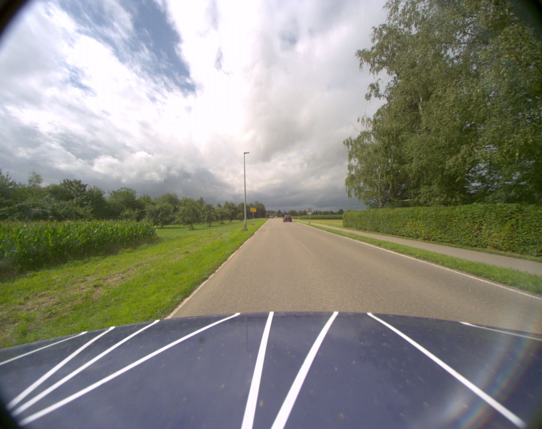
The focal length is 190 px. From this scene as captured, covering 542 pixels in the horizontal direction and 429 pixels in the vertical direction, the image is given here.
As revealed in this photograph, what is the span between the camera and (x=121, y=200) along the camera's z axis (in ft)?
174

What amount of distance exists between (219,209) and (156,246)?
3091 centimetres

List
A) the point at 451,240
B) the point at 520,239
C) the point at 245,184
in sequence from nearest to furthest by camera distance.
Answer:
the point at 520,239 < the point at 451,240 < the point at 245,184

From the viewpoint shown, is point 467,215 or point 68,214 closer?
point 467,215

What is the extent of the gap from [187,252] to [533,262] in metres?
14.9

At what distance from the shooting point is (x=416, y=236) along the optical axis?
44.7ft

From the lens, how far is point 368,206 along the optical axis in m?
25.3

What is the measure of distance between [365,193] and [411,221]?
9.78 m

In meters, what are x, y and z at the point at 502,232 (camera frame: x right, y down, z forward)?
(10.48, 0.74, 8.64)

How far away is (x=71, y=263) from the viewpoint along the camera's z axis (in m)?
7.67

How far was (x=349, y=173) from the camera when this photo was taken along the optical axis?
75.3 feet

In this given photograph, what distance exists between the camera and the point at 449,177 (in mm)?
12179

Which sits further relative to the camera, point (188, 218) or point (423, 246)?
point (188, 218)

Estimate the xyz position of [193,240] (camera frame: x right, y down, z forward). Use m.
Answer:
(-5.85, 1.80, 14.16)

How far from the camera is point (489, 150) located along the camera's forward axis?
1087 cm

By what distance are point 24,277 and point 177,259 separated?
16.1 feet

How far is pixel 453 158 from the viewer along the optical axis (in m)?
10.4

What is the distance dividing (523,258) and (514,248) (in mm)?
503

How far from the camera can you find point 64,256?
8367mm

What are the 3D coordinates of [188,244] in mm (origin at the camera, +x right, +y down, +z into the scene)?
(-5619, 1855, 12854)

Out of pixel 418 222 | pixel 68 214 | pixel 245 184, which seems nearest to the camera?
pixel 418 222

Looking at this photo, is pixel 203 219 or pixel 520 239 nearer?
pixel 520 239

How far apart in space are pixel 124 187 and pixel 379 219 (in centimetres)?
6199
